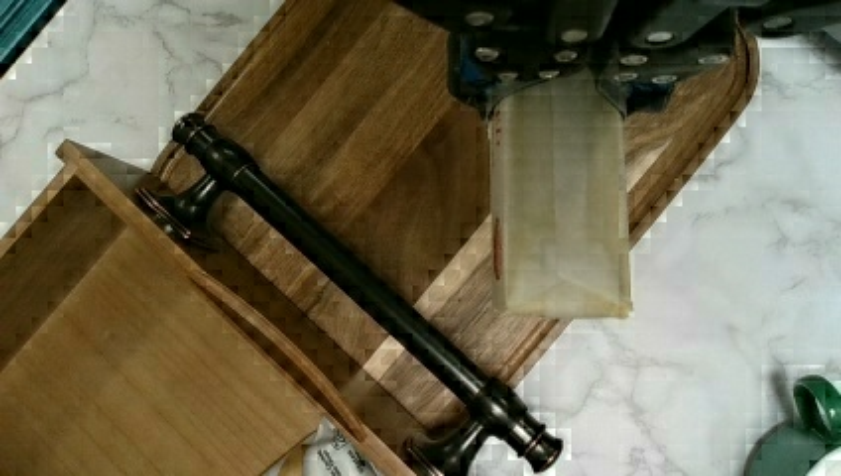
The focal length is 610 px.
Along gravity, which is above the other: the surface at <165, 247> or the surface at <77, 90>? The surface at <165, 247> is higher.
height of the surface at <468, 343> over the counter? Its height is 15 millimeters.
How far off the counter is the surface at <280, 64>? Its height is 16 millimeters.
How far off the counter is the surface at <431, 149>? It's 19 millimeters up.
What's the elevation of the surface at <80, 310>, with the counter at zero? Its height is 26 millimeters.
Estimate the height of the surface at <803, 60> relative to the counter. Its height is 0 millimeters.
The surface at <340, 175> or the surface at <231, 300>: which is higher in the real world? The surface at <231, 300> is higher.
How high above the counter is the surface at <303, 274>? Its height is 16 millimeters.
